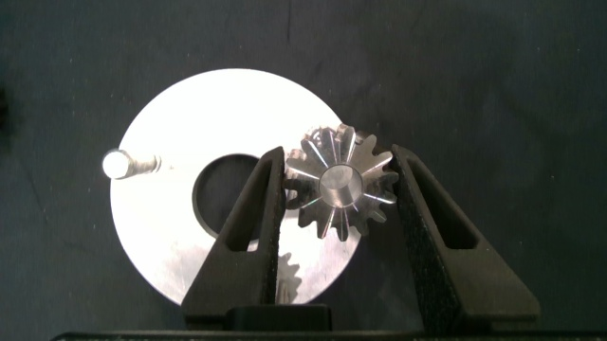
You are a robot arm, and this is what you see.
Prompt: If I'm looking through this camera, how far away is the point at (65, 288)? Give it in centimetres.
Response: about 17.5 cm

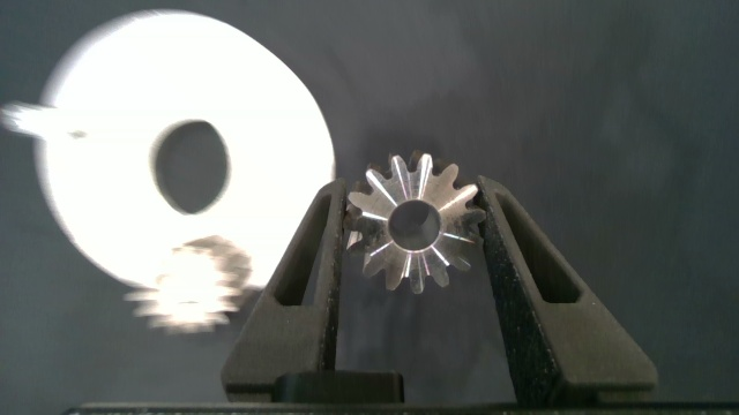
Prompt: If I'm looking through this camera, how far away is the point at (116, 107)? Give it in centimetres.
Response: about 18.0 cm

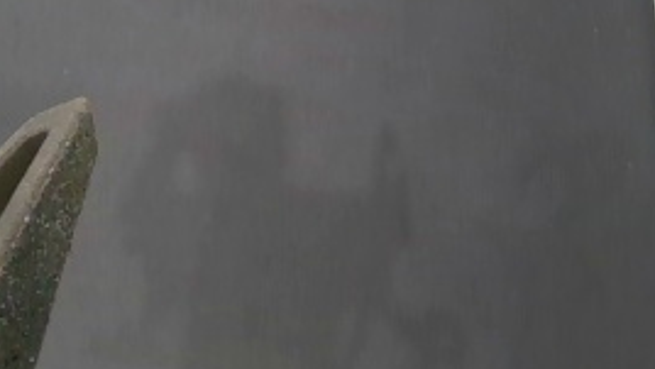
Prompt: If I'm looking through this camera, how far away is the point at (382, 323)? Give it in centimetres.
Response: about 35.6 cm

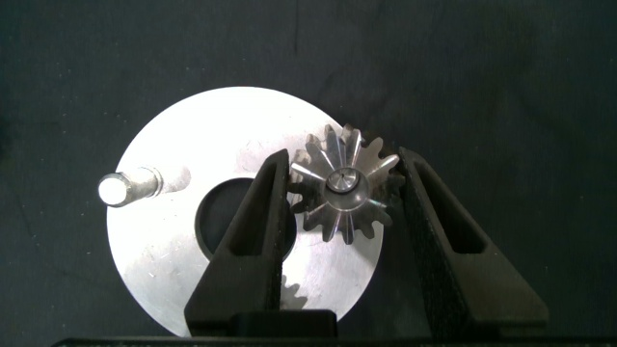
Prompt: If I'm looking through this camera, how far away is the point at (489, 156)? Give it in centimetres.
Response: about 16.1 cm

